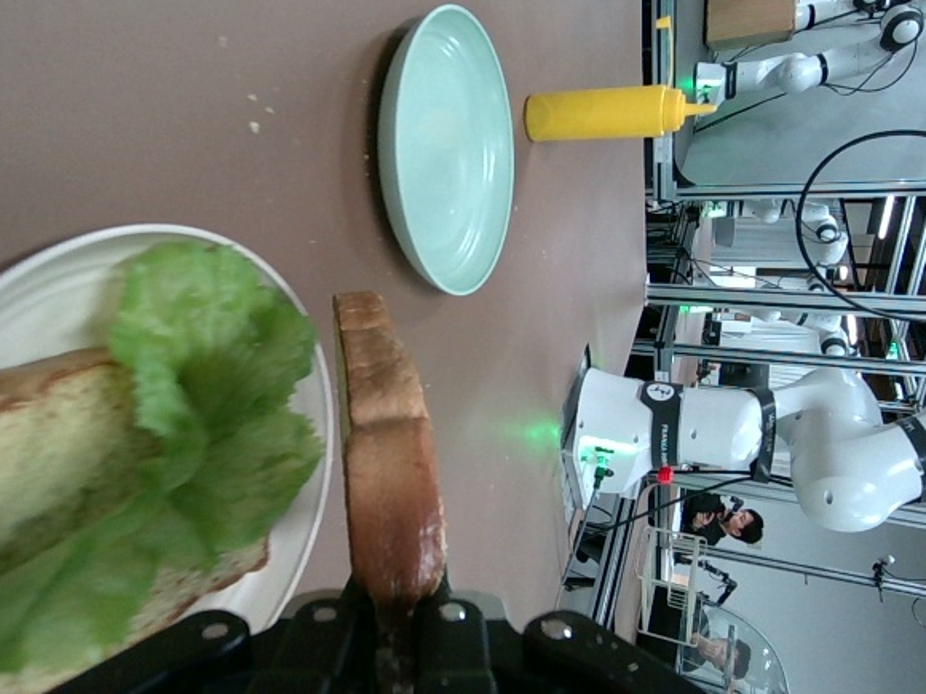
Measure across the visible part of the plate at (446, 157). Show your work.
Physical size: about 19.4 cm
Edges: (446, 5), (446, 291)
Apparent size = 291 - 5 = 286 px
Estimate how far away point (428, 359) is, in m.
0.488
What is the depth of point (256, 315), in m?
0.262
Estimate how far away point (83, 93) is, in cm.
22.3
